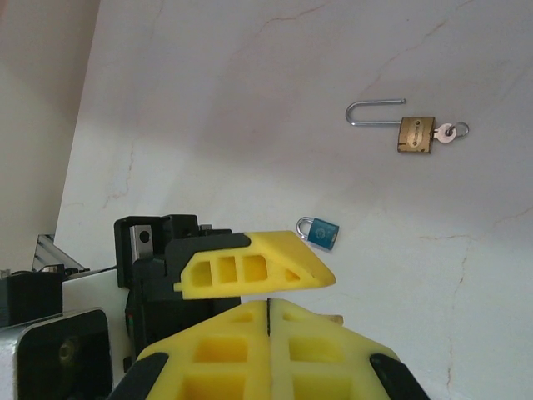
The estimated width of the small blue padlock located at (322, 231) is 2.3 centimetres.
Seen from the camera, the brass padlock located at (417, 133) lies at a depth of 26.9 centimetres.
